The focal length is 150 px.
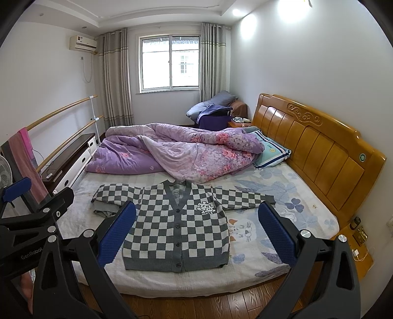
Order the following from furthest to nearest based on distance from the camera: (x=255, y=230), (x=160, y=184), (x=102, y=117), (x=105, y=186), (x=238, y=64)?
(x=102, y=117)
(x=238, y=64)
(x=160, y=184)
(x=105, y=186)
(x=255, y=230)

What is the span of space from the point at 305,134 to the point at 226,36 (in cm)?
302.8

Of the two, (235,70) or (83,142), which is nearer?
(83,142)

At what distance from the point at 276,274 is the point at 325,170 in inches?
32.33

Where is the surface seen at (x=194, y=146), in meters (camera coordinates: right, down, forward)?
(-0.020, -0.116, 1.310)

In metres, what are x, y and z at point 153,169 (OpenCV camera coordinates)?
(-0.357, 0.079, 1.210)

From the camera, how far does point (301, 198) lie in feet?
3.016

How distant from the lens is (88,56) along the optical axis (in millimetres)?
2069

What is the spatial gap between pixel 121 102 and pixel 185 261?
3.434 metres

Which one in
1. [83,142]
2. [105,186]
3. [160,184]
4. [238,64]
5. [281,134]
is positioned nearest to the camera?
[105,186]

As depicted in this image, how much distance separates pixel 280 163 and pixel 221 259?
108.9 cm

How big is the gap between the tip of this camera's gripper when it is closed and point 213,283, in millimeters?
643

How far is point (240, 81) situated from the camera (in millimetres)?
2631

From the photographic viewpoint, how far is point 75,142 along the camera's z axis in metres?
2.011

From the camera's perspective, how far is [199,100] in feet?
10.909

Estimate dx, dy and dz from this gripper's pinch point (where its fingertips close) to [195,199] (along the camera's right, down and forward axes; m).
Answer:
(-0.010, 0.222, 0.850)

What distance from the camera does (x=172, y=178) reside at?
1167mm

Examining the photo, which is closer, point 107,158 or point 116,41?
point 107,158

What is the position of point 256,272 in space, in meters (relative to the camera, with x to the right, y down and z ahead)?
(0.286, 0.536, 0.532)

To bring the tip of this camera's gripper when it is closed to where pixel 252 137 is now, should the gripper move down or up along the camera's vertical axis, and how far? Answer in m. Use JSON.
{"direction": "up", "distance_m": 0.227}

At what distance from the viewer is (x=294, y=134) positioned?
1.216 metres

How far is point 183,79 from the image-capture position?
3.176m

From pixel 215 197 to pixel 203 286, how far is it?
592 millimetres

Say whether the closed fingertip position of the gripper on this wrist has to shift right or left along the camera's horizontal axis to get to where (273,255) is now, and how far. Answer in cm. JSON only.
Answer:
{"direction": "right", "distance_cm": 39.2}

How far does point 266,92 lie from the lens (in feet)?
6.016

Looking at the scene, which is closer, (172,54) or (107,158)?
(107,158)

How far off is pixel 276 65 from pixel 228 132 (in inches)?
47.63
